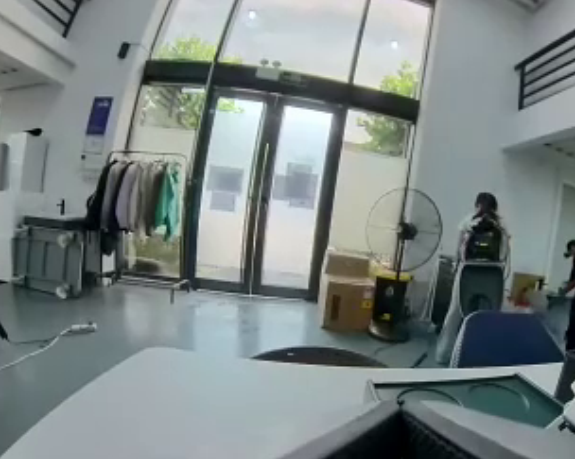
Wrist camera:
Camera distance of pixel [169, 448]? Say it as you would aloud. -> Twenty-nine centimetres.
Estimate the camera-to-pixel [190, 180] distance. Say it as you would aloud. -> Three hundred eighty-seven centimetres.
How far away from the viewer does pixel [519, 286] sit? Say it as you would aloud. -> Three hundred seventeen centimetres.
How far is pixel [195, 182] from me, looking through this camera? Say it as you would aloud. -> Three hundred ninety centimetres.
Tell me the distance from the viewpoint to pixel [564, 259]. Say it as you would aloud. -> Three hundred thirteen centimetres.
